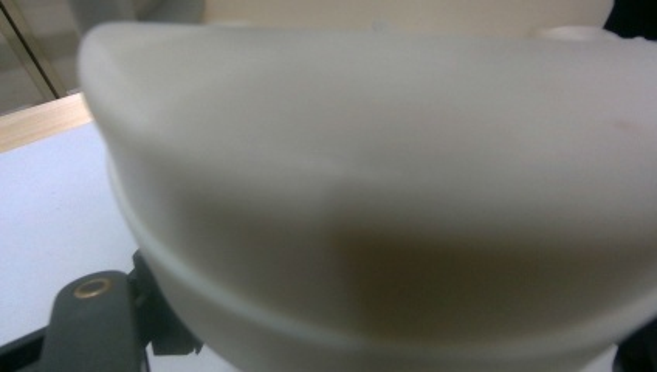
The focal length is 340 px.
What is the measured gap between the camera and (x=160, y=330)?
66 mm

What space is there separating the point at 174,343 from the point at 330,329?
0.03 metres

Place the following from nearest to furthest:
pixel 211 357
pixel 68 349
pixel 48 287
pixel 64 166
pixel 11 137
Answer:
pixel 68 349 < pixel 211 357 < pixel 48 287 < pixel 64 166 < pixel 11 137

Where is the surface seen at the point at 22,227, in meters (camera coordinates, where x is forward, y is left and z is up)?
(0.162, 0.149, -0.020)

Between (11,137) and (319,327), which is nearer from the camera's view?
(319,327)

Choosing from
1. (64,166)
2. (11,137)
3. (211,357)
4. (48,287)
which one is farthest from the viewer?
(11,137)

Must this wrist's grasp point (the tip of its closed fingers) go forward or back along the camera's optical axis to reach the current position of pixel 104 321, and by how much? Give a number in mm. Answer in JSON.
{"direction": "back", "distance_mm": 60}

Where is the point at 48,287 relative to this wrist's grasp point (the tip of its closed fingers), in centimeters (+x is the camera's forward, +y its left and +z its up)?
(2.6, 12.6, -3.5)

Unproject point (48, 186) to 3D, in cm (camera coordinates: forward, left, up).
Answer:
(18.2, 15.3, 0.0)

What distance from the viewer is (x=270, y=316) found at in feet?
0.21

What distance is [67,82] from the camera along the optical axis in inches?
43.25

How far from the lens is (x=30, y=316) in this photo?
13.0 cm

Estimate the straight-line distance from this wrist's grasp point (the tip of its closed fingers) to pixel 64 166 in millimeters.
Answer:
183

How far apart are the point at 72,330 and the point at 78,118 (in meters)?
0.29

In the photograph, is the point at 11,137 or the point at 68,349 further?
the point at 11,137

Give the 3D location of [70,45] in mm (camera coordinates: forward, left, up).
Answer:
(1061, 821, 447)

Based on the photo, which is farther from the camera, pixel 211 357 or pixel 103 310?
pixel 211 357

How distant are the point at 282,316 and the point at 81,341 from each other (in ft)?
0.10

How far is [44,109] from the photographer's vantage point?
27.9cm

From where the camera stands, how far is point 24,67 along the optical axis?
1.00m

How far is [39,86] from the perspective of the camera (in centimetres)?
104.4

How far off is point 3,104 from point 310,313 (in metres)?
1.38

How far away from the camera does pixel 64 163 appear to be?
19.6cm

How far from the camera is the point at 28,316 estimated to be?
0.13 m

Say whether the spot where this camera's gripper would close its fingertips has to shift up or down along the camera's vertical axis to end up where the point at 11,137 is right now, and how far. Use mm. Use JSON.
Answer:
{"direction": "up", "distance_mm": 45}

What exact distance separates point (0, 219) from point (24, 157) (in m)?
0.05
